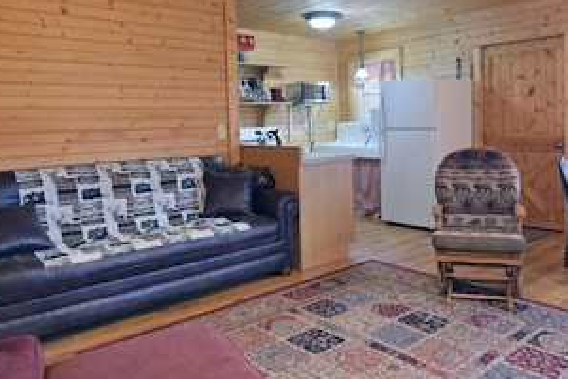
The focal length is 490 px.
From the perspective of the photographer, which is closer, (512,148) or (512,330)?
(512,330)

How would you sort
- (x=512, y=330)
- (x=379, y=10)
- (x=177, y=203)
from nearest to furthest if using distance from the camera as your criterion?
1. (x=512, y=330)
2. (x=177, y=203)
3. (x=379, y=10)

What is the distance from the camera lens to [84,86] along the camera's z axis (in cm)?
399

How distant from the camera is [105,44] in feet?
13.3

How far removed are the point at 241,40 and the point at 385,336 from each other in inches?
155

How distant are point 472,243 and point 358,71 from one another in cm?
416

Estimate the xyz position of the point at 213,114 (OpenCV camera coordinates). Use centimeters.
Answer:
(-63, -71, 465)

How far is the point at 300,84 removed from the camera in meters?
6.11

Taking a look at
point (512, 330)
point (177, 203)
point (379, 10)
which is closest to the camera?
point (512, 330)

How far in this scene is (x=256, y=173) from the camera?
4.27 meters

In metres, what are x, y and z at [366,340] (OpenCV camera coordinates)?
(0.47, 0.82, 2.76)

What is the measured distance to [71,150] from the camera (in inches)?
157

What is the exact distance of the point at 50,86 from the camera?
3863 millimetres

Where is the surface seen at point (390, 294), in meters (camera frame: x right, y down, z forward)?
(0.76, 0.71, 3.40)

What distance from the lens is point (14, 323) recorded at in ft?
9.52

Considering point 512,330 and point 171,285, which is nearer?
point 512,330

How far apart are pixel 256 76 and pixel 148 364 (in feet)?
17.7

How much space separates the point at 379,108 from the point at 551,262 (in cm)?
251

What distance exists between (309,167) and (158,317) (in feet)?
5.16

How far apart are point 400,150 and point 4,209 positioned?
12.3ft

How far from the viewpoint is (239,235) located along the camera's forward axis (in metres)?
3.61

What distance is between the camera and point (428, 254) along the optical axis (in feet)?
14.1
